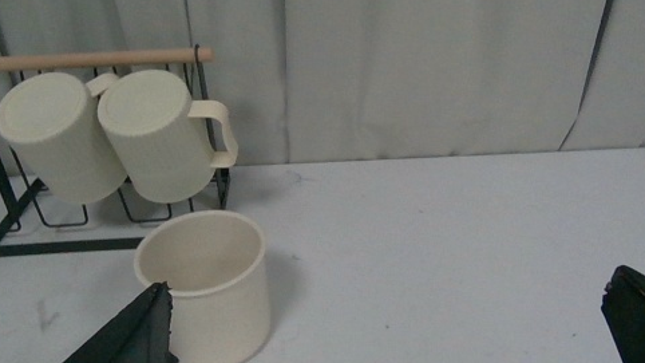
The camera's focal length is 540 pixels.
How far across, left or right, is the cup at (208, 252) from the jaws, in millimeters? Left by 104mm
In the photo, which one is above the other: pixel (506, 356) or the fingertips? The fingertips
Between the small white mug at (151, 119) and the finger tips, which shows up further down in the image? The finger tips
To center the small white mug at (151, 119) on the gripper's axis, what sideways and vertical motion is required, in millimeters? Left by 143mm, down by 108mm
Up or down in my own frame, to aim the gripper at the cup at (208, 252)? Down
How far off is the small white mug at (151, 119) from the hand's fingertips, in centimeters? Around 35.3cm
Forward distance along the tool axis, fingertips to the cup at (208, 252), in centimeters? Around 26.9cm
